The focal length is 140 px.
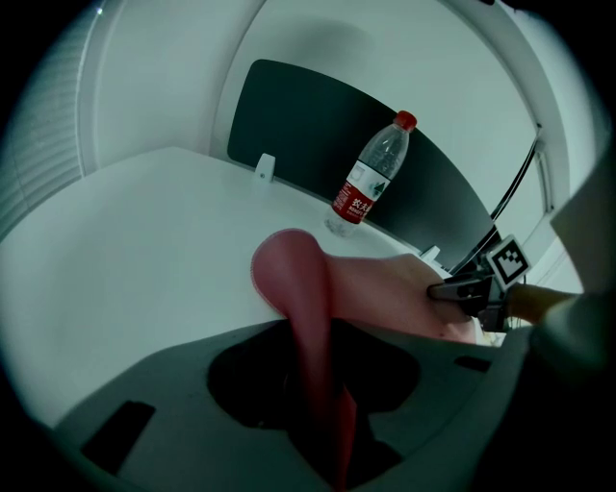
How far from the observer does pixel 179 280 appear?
9.8 centimetres

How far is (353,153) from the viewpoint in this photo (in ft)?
0.859

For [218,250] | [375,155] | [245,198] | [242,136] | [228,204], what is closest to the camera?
[218,250]

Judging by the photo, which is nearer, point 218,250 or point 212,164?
point 218,250

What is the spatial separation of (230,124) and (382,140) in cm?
49.2

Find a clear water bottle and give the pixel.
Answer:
(373,178)

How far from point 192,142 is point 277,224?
0.498 meters

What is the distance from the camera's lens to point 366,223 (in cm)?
36.8

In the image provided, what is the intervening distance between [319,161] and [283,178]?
0.088 meters

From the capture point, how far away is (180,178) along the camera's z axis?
7.65 inches

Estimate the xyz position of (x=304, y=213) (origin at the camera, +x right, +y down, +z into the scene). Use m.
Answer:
(-0.007, -0.060, 0.266)

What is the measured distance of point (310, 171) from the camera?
0.974 ft

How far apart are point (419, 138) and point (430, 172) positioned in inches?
3.20

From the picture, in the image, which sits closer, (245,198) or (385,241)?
(245,198)

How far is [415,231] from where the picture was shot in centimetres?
35.1

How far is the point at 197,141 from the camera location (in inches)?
14.48

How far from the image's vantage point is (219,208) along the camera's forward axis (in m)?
0.185

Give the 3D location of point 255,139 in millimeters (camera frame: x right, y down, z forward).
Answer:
(-114, -227, 259)
